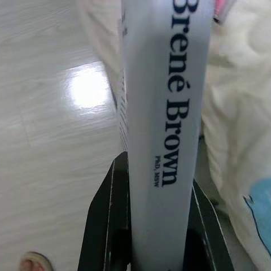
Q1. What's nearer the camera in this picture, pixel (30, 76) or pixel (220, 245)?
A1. pixel (220, 245)

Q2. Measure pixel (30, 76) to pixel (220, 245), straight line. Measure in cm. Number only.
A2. 69.8

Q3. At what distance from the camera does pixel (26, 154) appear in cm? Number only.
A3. 64.7

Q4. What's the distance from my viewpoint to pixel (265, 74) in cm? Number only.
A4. 25.9

